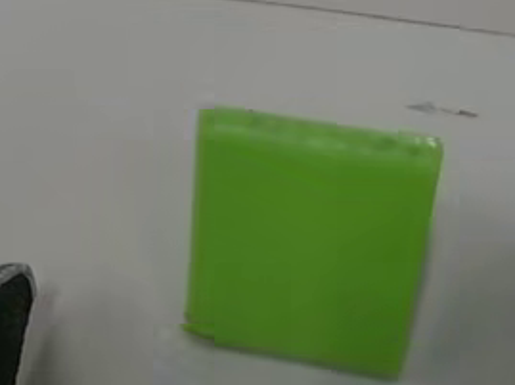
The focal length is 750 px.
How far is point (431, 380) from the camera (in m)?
0.102
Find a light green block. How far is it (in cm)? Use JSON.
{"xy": [311, 211], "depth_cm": 9.3}
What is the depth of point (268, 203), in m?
0.094
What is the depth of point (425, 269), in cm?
11.3
